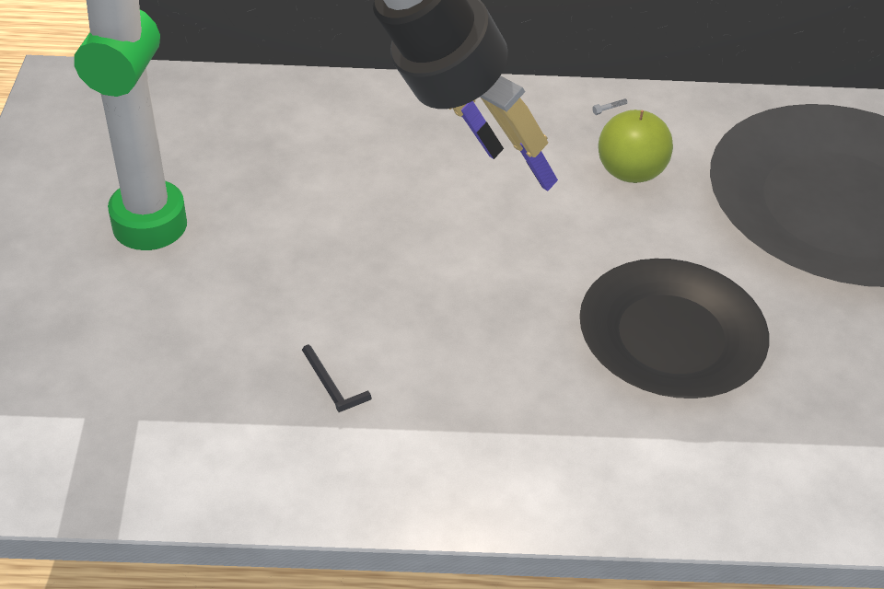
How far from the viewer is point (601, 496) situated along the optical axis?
0.96 meters

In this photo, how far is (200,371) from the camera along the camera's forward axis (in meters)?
1.03

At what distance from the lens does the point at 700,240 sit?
3.815 feet

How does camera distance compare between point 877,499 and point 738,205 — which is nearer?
point 877,499

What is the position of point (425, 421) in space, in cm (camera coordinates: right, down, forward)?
(-1.3, 10.4, 100.2)

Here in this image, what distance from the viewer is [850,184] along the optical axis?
1221 millimetres

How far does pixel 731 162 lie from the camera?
1219 mm

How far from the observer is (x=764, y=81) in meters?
1.71

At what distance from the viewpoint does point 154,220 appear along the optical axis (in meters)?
1.10

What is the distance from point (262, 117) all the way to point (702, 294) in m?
0.48

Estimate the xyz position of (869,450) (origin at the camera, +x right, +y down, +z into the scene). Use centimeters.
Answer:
(34.6, 12.6, 99.9)

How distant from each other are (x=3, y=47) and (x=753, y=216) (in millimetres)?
1773

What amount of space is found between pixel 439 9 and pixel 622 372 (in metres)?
0.36

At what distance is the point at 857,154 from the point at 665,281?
0.29 meters

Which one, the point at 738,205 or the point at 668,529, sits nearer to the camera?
the point at 668,529

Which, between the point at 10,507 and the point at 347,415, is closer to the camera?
the point at 10,507

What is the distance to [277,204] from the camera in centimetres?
117.6
